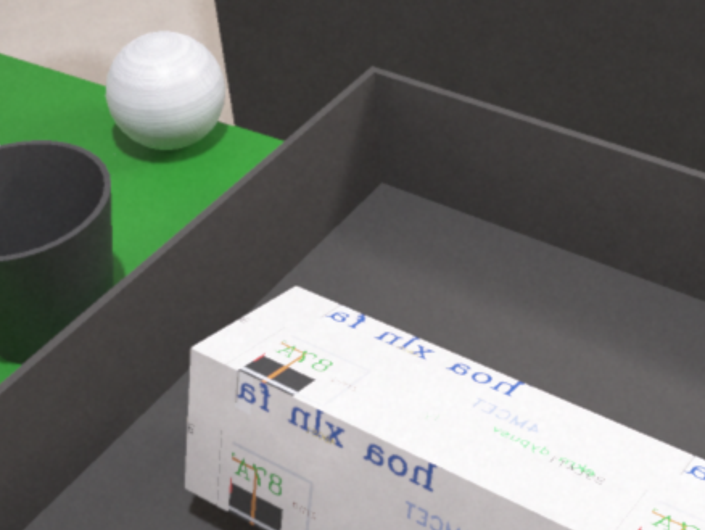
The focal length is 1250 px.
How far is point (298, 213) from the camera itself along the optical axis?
0.625 meters

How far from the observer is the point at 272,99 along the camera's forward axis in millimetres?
1121

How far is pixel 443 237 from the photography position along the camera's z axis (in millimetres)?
649

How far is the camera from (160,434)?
564 mm

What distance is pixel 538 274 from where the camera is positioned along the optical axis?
0.623m

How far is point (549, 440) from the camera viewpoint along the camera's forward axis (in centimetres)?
45.2

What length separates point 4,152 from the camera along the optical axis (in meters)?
0.608

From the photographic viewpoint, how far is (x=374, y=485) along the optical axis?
17.88 inches
